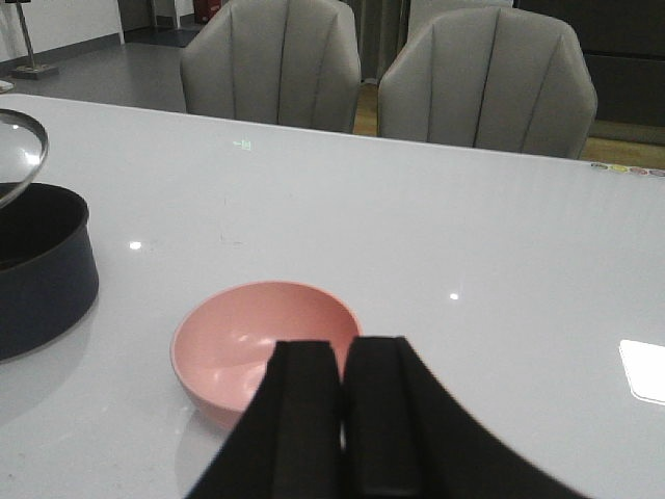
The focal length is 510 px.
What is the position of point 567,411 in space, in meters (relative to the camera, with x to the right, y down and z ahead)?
(0.179, 0.130, 0.387)

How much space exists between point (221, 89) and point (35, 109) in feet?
1.519

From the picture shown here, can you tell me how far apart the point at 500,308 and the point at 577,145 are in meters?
0.702

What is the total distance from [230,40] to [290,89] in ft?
0.615

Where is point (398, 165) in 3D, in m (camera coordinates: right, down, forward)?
(0.103, -0.107, 0.765)

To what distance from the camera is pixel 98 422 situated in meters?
0.371

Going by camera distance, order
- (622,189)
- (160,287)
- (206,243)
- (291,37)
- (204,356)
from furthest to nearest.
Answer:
(291,37) > (622,189) > (206,243) > (160,287) > (204,356)

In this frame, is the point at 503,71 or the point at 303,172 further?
the point at 503,71

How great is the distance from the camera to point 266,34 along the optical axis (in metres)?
1.283

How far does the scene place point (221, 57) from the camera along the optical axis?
1.272 m

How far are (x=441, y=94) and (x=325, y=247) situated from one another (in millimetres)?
742

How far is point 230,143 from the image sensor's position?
0.825 meters

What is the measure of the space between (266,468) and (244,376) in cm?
33.6

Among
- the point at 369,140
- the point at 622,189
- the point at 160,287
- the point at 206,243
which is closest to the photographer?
the point at 160,287

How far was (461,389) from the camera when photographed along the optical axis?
403 mm

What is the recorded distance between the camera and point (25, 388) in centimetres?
39.7

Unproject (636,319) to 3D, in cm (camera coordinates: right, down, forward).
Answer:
(28.5, 7.6, 47.9)

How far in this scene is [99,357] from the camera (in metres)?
0.424

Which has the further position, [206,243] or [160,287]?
[206,243]

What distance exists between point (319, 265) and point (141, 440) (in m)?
0.247

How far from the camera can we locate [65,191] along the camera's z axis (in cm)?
49.2

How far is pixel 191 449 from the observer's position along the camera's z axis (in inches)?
13.90

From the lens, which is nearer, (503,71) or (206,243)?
(206,243)
